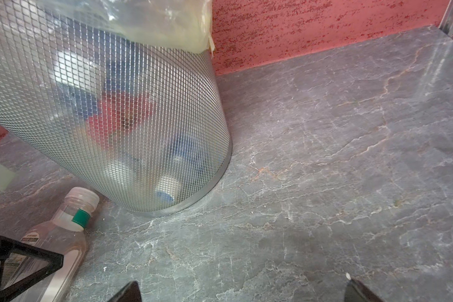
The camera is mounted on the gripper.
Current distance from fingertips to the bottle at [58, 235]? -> 30.0 cm.
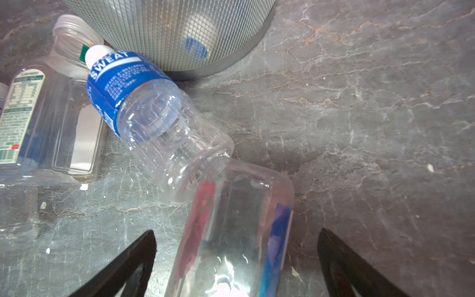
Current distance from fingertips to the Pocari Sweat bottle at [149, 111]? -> 9.4 cm.
